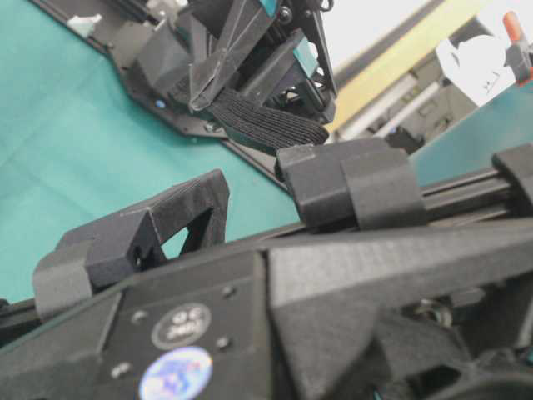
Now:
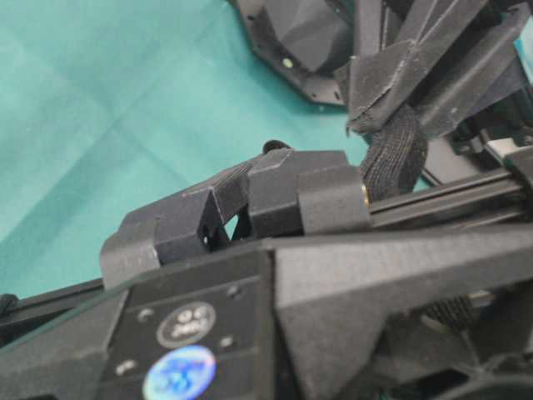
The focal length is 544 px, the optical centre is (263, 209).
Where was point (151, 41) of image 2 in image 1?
[37, 90]
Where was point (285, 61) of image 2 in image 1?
[158, 102]
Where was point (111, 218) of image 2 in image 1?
[14, 237]
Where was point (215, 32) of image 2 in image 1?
[93, 81]
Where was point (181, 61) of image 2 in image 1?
[65, 105]
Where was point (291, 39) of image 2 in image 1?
[162, 85]
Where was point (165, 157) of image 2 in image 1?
[58, 185]
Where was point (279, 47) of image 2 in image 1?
[152, 91]
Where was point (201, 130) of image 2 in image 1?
[89, 162]
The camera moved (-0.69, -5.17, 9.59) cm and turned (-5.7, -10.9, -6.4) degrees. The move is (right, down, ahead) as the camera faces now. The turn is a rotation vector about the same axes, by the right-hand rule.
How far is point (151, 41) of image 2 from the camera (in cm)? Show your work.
Same point in image 1: (37, 90)
Lens distortion: small
With the camera's turn undone = (37, 90) rotated by (5.7, 10.9, 6.4) degrees = (163, 22)
Shift in y = 22 - 41 = -19 px
Pixels from centre = 22 - 209 = -187 px
Depth = (focal length * move down - pixels from centre * move ahead) / shift = (544 * (-5.17) - (-187) * 9.59) / (-19) = (-2812.48 - (-1793.33)) / (-19) = -1019.15 / (-19) = 53.6 cm
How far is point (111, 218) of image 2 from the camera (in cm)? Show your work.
Same point in image 1: (14, 237)
Lens distortion: small
With the camera's turn undone = (14, 237) rotated by (5.7, 10.9, 6.4) degrees = (131, 162)
Shift in y = 162 - 218 = -56 px
Pixels from centre = 162 - 209 = -47 px
Depth = (focal length * move down - pixels from centre * move ahead) / shift = (544 * (-5.17) - (-47) * 9.59) / (-56) = (-2812.48 - (-450.73)) / (-56) = -2361.75 / (-56) = 42.2 cm
